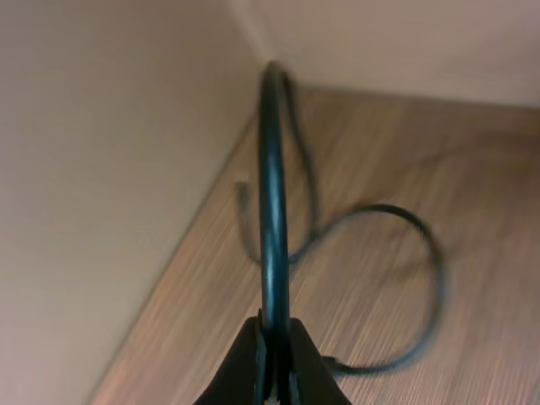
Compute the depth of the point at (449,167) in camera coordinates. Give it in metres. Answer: ~0.381 m
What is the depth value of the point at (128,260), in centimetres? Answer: ~42.6 cm
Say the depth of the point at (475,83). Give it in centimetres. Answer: ~37.5 cm
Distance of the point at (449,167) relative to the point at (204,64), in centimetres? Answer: ~30.2 cm
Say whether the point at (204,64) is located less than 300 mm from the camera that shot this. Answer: no
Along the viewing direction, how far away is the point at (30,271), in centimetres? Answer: ~34.2 cm
